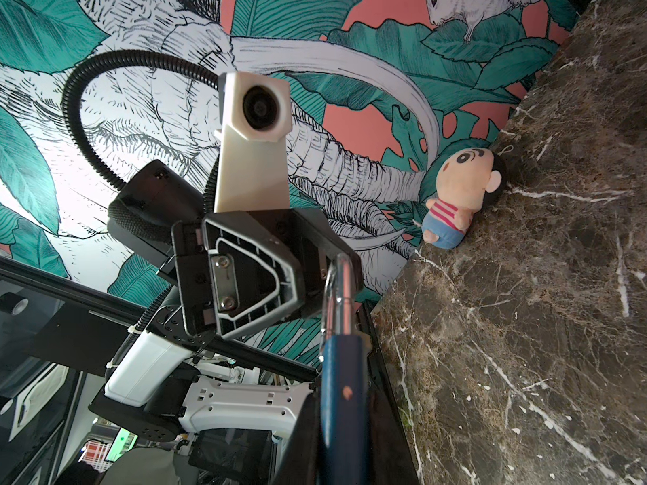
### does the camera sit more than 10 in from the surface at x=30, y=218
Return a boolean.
true

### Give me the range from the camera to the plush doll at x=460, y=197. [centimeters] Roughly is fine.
approx. 45 cm

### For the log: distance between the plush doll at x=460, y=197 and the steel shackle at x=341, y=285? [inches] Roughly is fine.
approx. 17 in

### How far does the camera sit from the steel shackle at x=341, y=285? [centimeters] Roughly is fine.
approx. 9 cm

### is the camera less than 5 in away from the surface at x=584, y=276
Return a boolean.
false

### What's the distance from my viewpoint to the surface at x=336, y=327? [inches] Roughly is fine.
approx. 3 in

